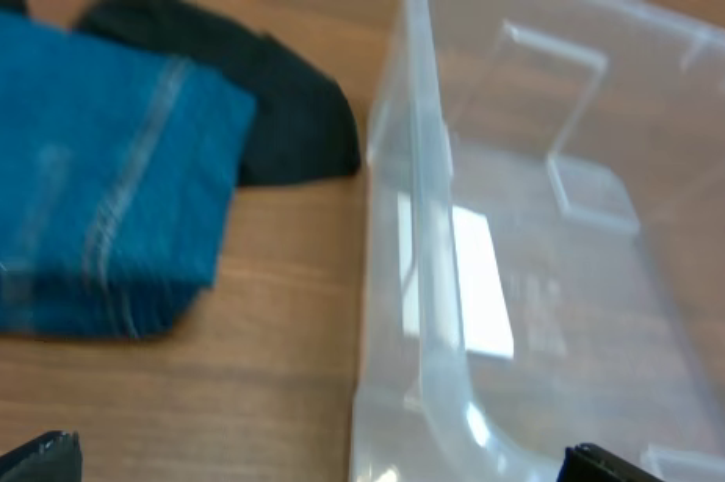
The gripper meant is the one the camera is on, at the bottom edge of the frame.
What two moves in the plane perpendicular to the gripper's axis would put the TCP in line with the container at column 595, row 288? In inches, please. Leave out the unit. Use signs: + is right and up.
8, -4
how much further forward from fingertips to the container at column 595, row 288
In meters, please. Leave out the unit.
0.26
